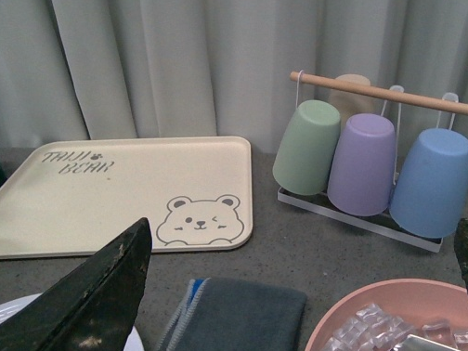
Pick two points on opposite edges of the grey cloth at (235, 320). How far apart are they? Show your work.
Real size: about 13.2 cm
Edges: (170, 320), (300, 320)
Size in pixels = 300 - 170 = 130 px
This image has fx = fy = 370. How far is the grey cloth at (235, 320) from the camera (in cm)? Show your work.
Depth = focal length * real size / size in pixels = 370 * 13.2 / 130 = 37.6 cm
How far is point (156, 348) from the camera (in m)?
0.35
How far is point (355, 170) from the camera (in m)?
0.42
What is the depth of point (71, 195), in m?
0.56
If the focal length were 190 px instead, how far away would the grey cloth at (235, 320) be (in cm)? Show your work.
Depth = focal length * real size / size in pixels = 190 * 13.2 / 130 = 19.3 cm
